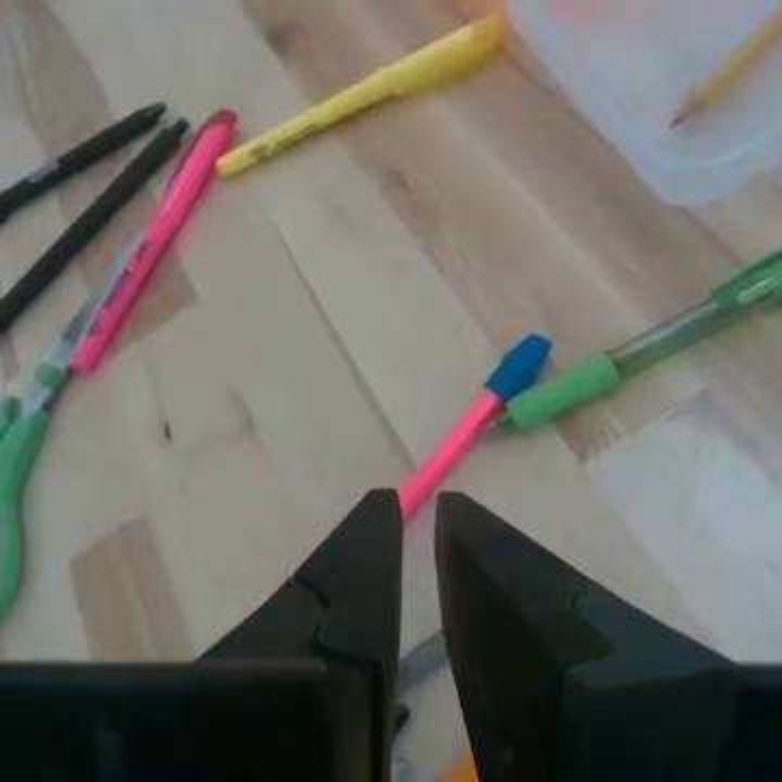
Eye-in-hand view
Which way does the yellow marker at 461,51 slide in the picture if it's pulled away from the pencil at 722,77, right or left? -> left
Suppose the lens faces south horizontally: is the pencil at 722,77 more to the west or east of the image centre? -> west
